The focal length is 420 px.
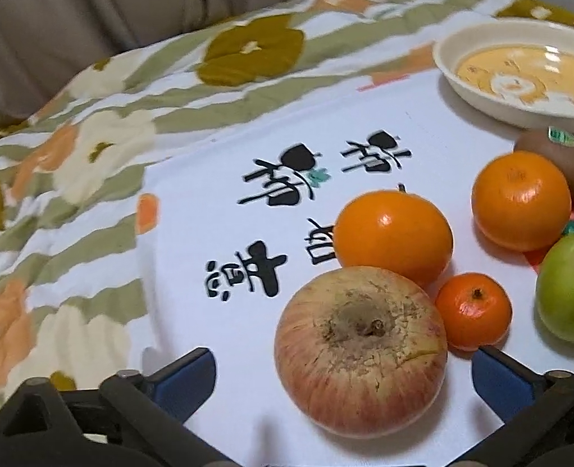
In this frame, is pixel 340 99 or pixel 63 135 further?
pixel 63 135

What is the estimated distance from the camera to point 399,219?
0.20 m

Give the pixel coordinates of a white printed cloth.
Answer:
(217, 215)

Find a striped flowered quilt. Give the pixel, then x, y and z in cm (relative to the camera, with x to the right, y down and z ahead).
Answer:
(42, 181), at (-54.9, -12.0, 81.9)

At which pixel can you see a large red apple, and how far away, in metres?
[360,353], 0.144 metres

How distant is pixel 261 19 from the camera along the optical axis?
94.7cm

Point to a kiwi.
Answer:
(562, 164)

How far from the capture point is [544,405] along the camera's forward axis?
7.3 centimetres

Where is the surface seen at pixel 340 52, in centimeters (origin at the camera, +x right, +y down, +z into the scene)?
(10.1, -37.7, 80.9)

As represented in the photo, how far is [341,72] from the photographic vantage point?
784 mm

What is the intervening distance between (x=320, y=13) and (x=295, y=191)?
0.74 metres

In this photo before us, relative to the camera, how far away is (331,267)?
250 mm

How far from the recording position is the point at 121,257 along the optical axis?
0.62 m

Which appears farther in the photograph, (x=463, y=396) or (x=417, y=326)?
(x=463, y=396)

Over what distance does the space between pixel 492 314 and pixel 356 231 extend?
0.08 m

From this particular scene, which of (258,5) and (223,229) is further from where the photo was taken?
(258,5)

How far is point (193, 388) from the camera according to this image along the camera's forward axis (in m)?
0.13

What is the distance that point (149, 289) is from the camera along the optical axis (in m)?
0.27

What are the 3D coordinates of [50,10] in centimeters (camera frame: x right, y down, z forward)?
(-75.1, -68.3, 100.8)

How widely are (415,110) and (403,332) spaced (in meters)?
0.25

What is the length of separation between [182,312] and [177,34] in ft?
3.69
